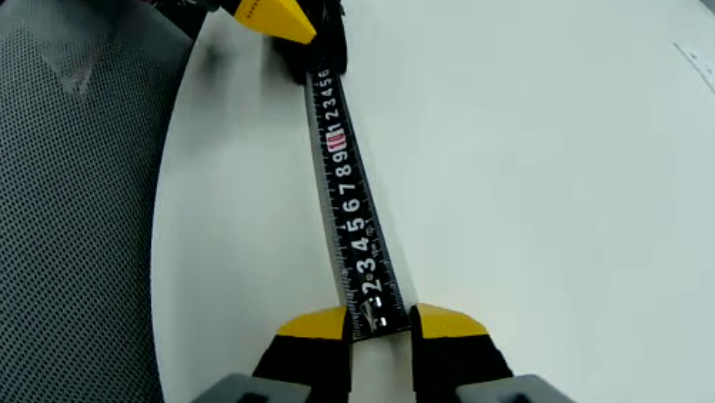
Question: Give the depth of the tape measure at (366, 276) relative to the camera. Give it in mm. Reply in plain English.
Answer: The tape measure at (366, 276) appears at a camera distance of 121 mm.

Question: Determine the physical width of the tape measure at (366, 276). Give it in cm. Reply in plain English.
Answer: The tape measure at (366, 276) measures 2.4 cm across.

